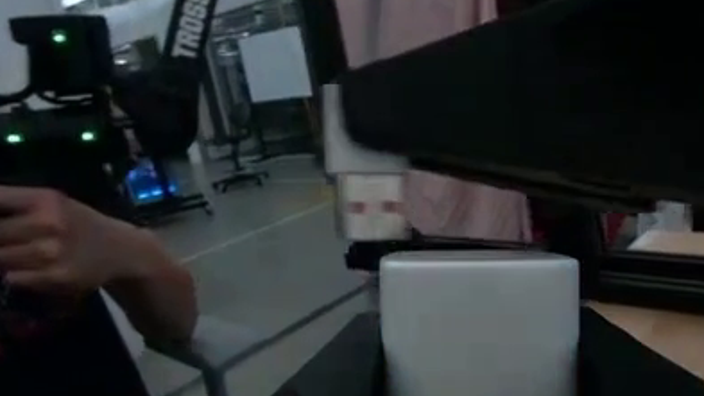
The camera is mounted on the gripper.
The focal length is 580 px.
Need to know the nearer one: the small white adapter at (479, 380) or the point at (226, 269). The small white adapter at (479, 380).
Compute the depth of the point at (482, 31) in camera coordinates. Looks like 10.3 cm.
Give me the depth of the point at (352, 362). About 8.0 cm.
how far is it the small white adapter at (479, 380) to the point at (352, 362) I get 1.9 cm.
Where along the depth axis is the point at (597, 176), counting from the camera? It's roughly 9.8 cm from the lens.
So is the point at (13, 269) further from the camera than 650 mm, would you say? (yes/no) No
